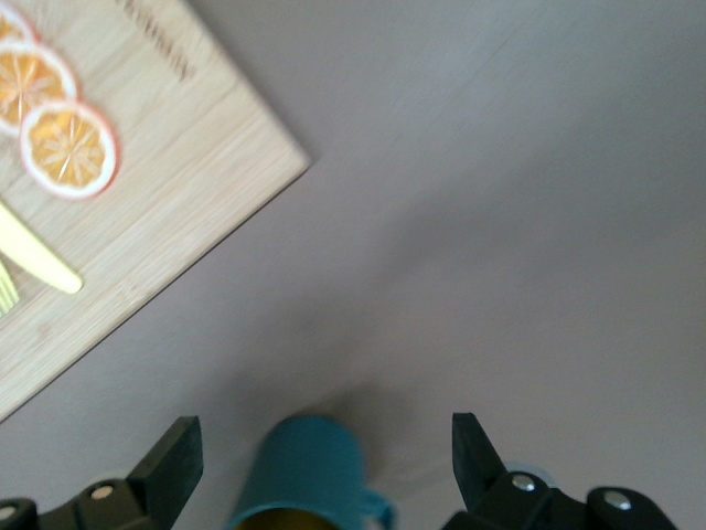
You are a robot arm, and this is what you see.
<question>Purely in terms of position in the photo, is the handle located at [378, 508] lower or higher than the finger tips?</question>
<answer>Lower.</answer>
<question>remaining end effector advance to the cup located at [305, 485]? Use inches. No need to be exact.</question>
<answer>2 in.</answer>
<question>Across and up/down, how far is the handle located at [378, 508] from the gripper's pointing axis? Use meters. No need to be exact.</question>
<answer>0.03 m right, then 0.12 m down.</answer>
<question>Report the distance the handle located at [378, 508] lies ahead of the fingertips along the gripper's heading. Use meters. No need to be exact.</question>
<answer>0.12 m.</answer>
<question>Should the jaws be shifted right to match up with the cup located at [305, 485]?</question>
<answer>No.</answer>
